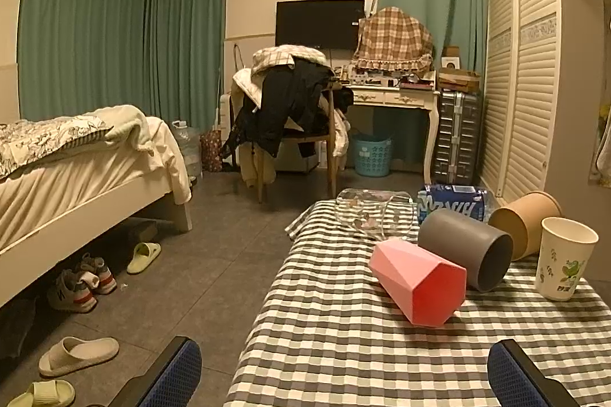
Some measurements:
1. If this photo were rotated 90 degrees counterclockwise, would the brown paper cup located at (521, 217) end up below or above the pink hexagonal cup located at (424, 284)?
Above.
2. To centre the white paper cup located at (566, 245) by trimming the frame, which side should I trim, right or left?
Left.
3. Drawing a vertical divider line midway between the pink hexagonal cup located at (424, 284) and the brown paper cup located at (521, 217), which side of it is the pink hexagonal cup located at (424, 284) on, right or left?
Left.
